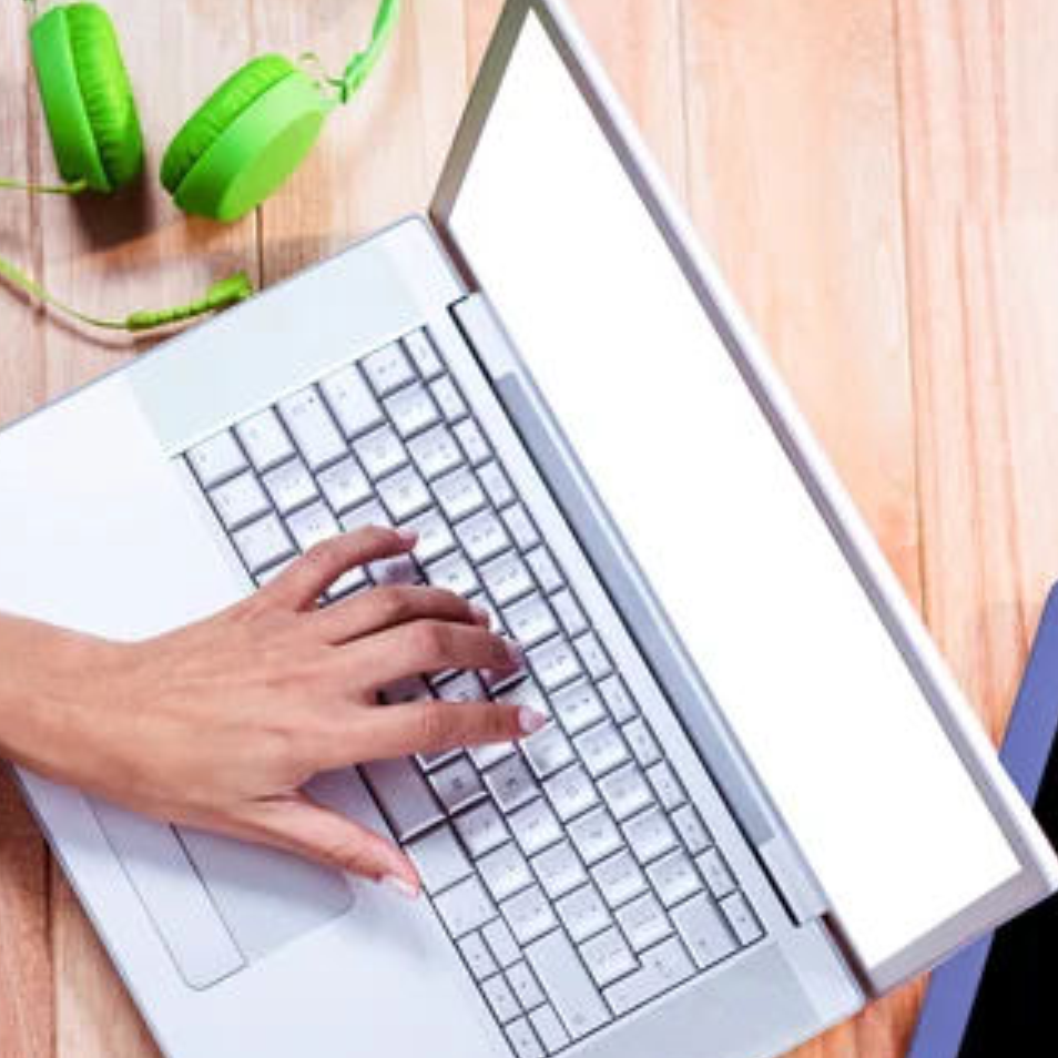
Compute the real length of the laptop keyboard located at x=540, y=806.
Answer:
0.3 m
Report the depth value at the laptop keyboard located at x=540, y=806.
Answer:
1.2 m
